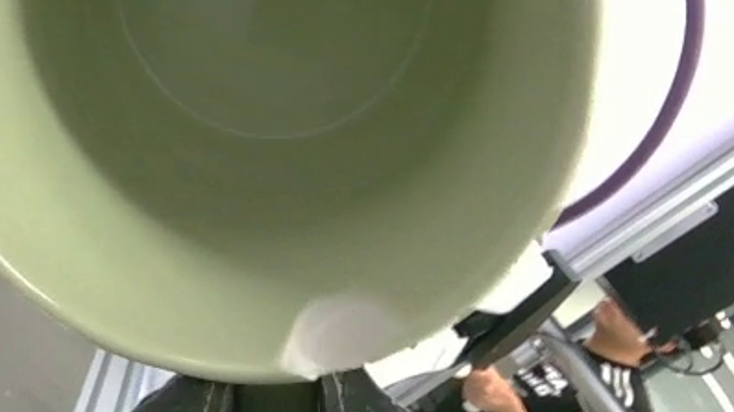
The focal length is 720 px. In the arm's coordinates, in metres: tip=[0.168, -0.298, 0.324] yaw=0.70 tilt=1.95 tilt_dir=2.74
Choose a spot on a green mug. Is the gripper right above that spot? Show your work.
Green mug: at (244, 69)
Going straight down, the gripper lands: below the image
Error right in the image ≈ -0.046 m
Error up in the image ≈ 0.019 m
Image right, in the arm's axes = (cos(yaw), sin(yaw)) = (cos(0.70), sin(0.70)) = (0.765, 0.644)
Image up, in the arm's axes = (-sin(yaw), cos(yaw)) = (-0.644, 0.765)
Move = error right · image right + error up · image up = -0.046 · (0.765, 0.644) + 0.019 · (-0.644, 0.765) = (-0.047, -0.015) m
Target = tip + move = (0.168, -0.298) + (-0.047, -0.015) = (0.121, -0.313) m
Length of the move = √((-0.047)² + (-0.015)²) = 0.049 m
Lined up (within 0.02 m)? 0.049 ≥ 0.02, so no
